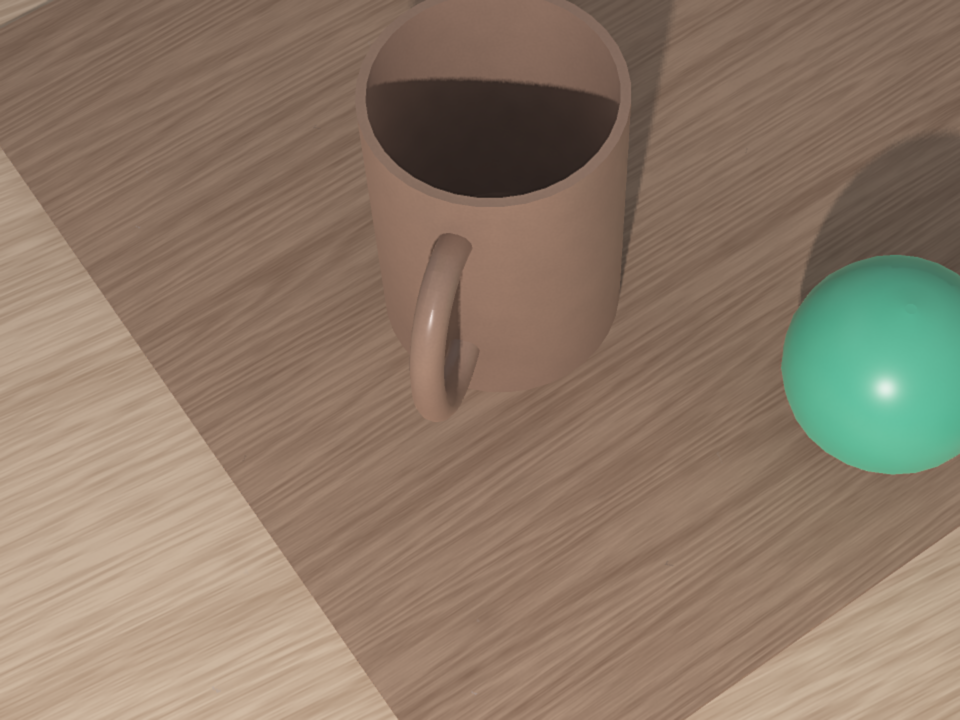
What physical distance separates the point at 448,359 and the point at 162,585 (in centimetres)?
11.3

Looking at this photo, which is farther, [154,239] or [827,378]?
[154,239]

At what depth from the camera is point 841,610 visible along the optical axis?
565mm

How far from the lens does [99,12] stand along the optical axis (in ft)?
2.25

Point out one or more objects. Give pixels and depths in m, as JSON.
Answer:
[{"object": "ball", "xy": [879, 364], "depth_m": 0.533}]

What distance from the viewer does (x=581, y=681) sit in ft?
1.82

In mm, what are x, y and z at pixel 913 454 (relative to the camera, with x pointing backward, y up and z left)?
(-544, -28, -127)

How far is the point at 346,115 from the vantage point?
0.66 meters

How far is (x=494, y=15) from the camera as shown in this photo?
553 millimetres

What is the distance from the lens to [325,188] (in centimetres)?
64.4

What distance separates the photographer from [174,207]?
2.106 ft

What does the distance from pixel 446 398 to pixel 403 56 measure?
10.3cm

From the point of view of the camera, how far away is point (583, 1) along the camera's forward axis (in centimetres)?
68.0

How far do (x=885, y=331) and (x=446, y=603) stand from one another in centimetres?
15.5

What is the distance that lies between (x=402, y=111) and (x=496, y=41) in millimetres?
36

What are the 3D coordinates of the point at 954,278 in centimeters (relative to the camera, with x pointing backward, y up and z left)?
(-54.9, 2.4, -14.1)

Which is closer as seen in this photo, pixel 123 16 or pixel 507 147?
pixel 507 147

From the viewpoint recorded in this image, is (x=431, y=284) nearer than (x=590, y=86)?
Yes
